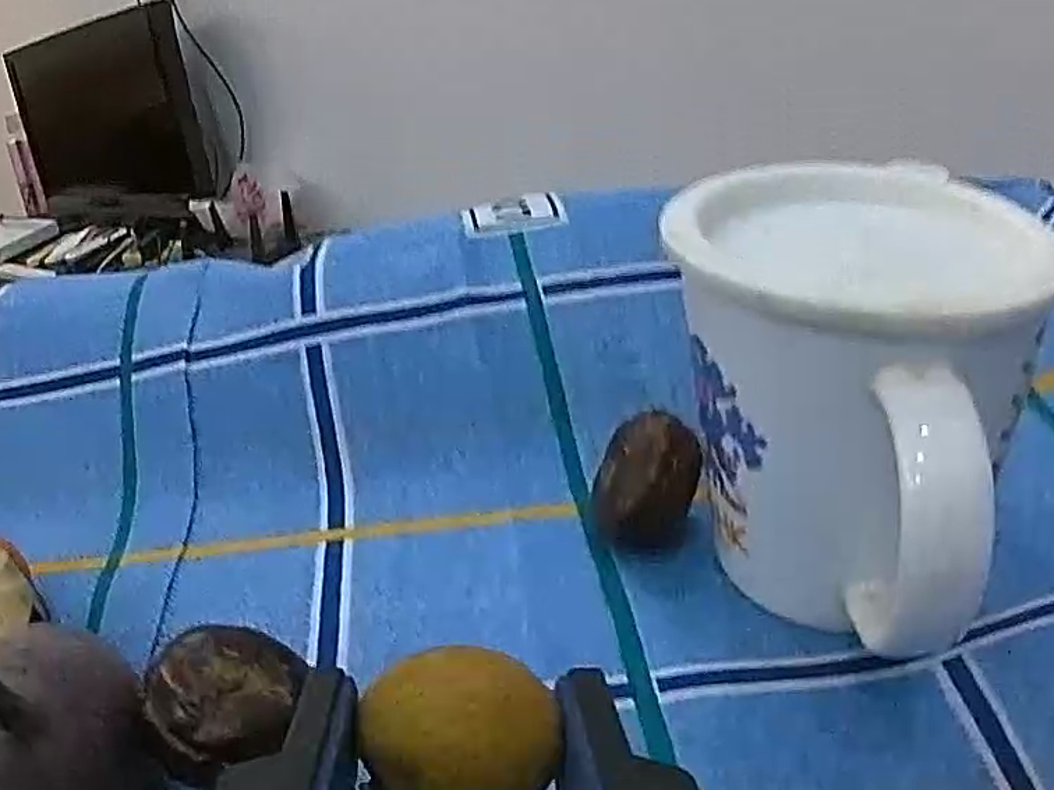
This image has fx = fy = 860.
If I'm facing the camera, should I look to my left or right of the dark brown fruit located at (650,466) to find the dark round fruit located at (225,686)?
Right.
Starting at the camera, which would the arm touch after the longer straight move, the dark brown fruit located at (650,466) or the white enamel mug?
The dark brown fruit.
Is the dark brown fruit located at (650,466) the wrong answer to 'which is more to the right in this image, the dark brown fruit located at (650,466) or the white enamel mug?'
Yes.
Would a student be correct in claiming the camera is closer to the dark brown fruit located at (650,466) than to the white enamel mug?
No.
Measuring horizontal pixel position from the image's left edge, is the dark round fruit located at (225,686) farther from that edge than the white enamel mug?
No.
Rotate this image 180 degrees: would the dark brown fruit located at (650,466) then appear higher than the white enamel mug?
Yes.
